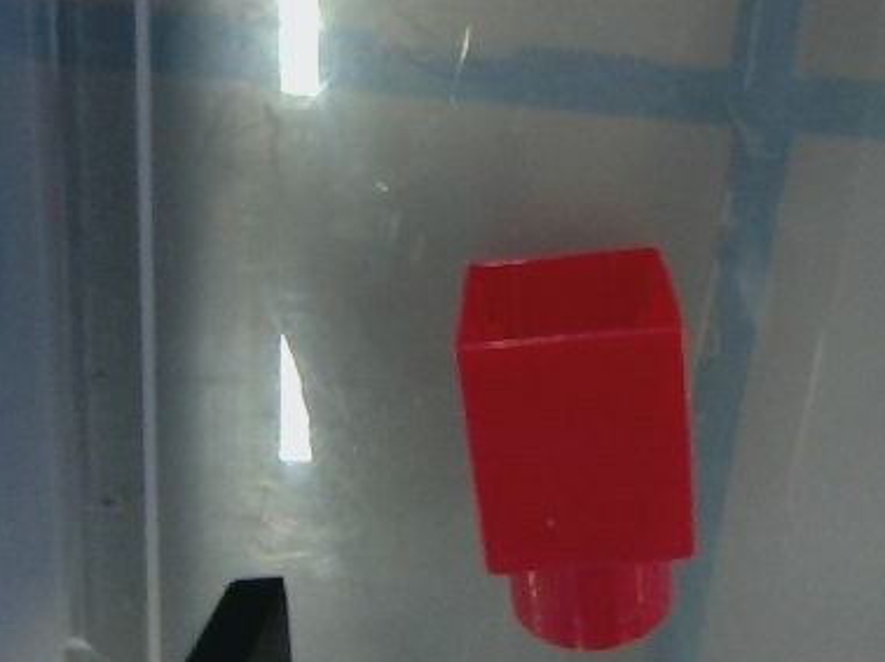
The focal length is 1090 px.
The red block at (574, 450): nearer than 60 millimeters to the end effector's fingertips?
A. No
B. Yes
B
